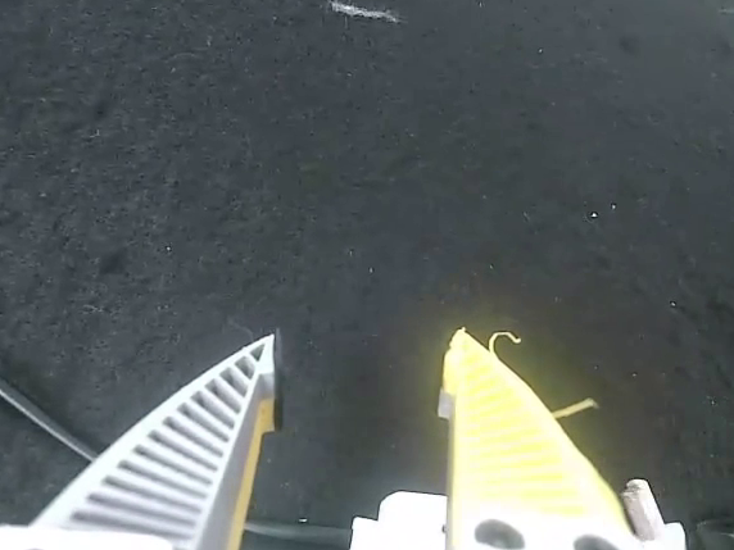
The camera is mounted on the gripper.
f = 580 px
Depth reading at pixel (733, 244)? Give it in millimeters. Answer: 245 millimeters
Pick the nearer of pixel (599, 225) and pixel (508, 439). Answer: Pixel (508, 439)
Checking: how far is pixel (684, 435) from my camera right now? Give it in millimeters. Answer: 204 millimeters
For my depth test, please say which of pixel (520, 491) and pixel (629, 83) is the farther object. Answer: Pixel (629, 83)
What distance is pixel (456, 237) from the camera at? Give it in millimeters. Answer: 221 millimeters
